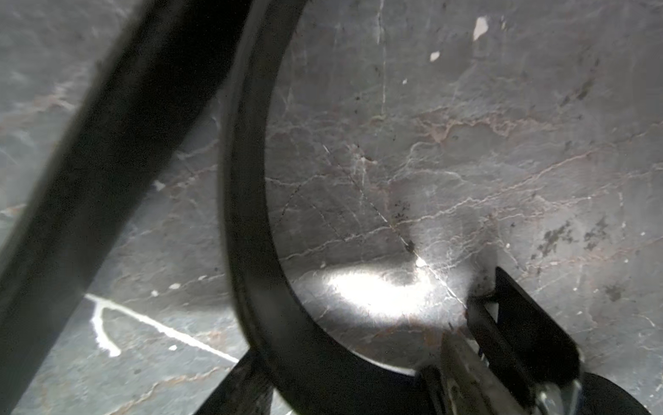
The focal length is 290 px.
[request] Which is nearer in depth, the spot at (30, 345) or the spot at (641, 398)?
[reply] The spot at (30, 345)
[request] The spot at (99, 205) and the spot at (346, 315): which of them is farther from the lens?
[reply] The spot at (346, 315)
[request] The spot at (378, 158) is how far from the camera, in m? Round it.
[reply] 0.09 metres
